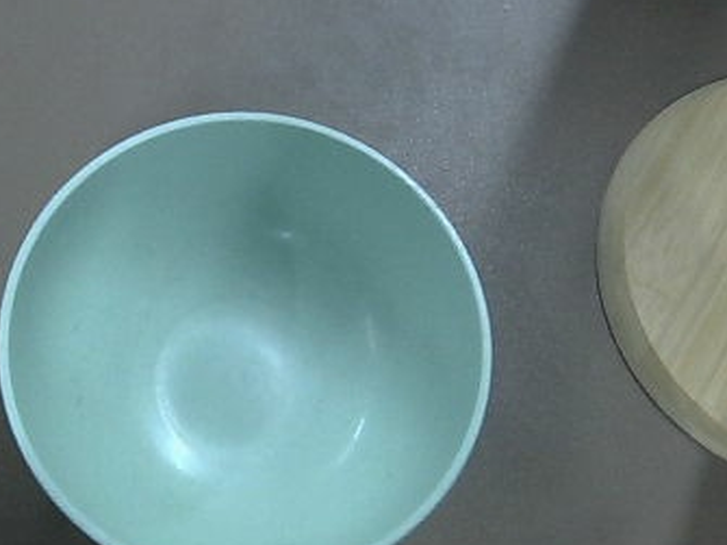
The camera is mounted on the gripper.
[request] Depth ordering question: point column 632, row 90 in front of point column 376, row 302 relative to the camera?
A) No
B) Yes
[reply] A)
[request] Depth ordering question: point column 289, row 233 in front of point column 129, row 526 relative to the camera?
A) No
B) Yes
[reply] A)
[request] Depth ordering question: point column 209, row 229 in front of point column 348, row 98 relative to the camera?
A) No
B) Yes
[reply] B)
